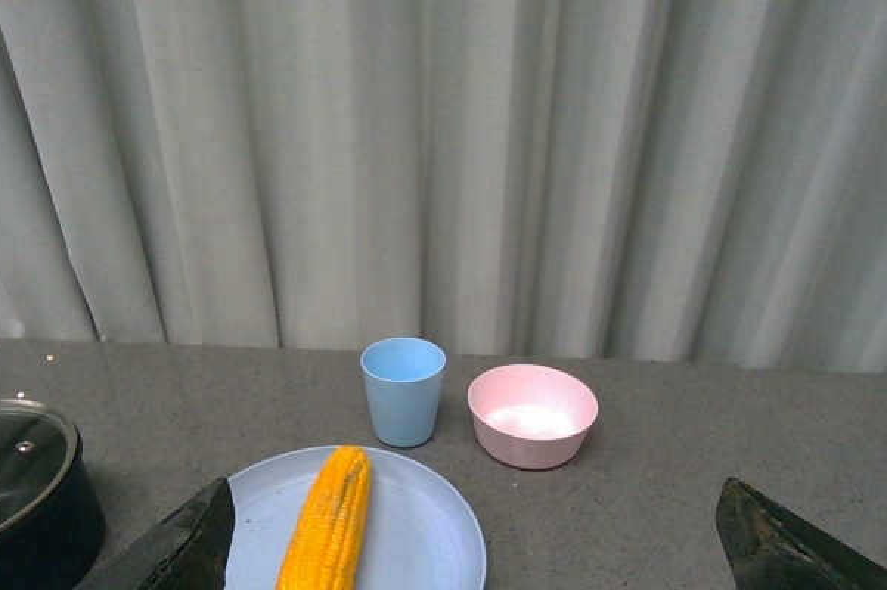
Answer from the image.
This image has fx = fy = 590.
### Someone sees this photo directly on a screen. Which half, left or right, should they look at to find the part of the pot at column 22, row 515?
left

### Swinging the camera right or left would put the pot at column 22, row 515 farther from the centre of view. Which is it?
right

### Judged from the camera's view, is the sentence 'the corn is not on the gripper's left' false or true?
false

